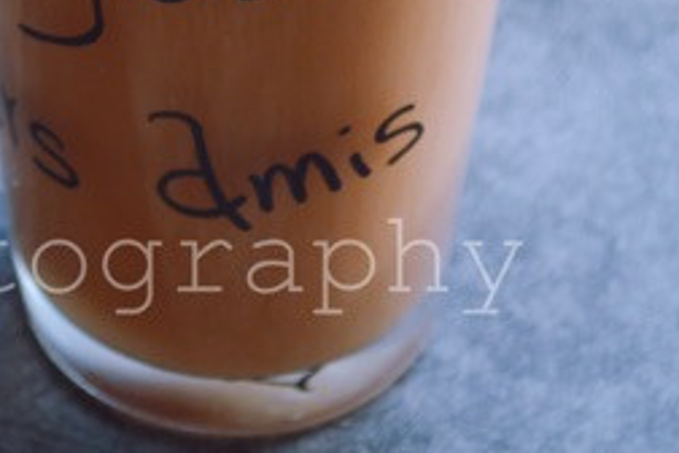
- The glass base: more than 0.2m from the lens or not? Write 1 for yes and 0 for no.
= 1
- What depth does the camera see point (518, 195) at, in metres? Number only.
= 0.490
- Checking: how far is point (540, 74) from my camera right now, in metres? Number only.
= 0.505
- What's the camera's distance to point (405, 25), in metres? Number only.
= 0.408
